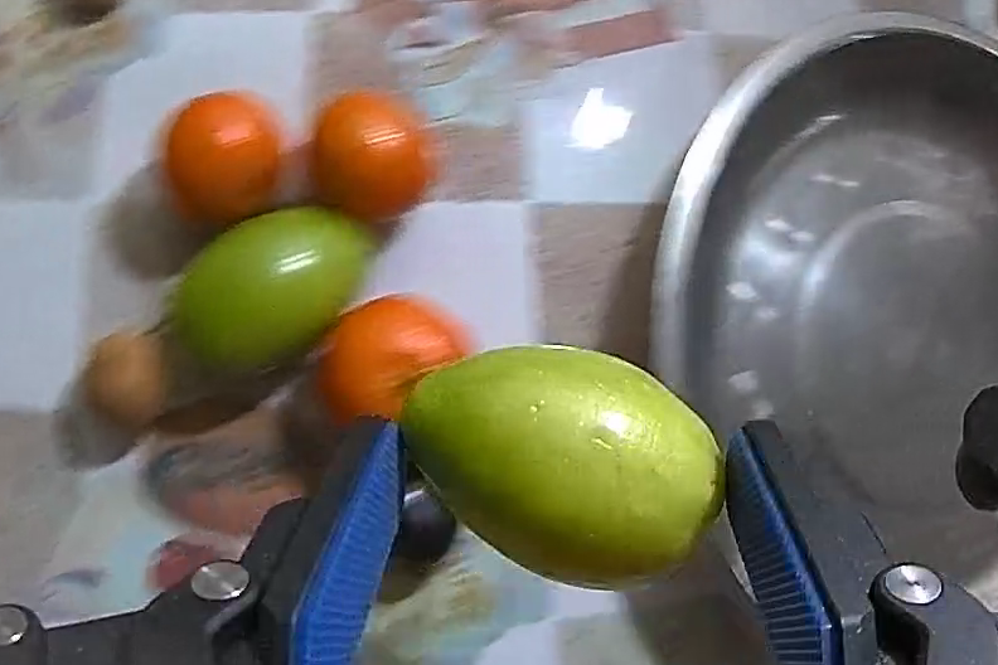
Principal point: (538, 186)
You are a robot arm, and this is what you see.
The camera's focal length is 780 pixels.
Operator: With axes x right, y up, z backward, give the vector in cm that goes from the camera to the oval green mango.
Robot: [0.2, -3.3, -10.6]
